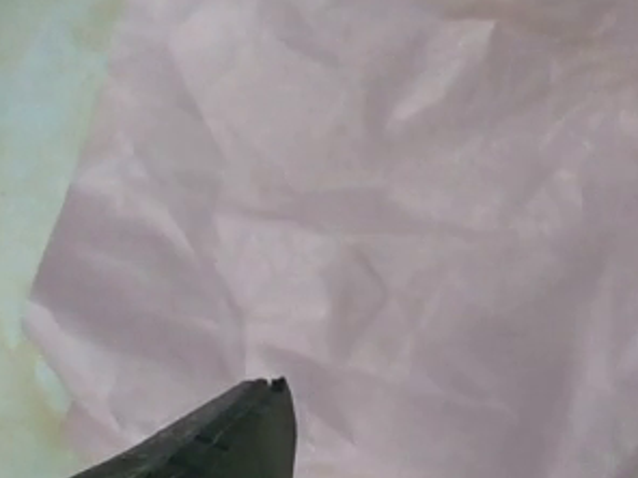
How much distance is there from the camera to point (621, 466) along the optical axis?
20.5 cm

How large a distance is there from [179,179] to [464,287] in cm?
7.2

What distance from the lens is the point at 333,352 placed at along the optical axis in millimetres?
225

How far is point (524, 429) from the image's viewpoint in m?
0.216

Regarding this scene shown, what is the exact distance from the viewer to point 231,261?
23.0 centimetres

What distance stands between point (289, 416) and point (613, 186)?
9.2cm

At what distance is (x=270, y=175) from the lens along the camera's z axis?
221 millimetres

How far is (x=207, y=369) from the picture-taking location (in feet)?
0.800

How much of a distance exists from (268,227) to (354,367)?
1.51 inches

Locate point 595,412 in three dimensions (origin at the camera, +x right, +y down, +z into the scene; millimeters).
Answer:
(64, 41, 209)

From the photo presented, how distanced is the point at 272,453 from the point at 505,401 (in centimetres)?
9.1

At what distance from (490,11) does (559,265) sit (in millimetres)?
58

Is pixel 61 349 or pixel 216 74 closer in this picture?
pixel 216 74

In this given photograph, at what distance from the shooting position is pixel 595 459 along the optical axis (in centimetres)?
20.9

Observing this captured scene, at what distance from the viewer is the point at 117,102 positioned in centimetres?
23.4

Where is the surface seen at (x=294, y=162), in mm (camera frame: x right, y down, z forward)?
(-5, -17, 218)

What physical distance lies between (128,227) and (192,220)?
1.9 centimetres

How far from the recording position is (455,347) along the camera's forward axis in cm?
21.5

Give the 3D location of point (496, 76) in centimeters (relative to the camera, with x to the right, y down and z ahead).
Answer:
(3.8, -3.5, 19.9)
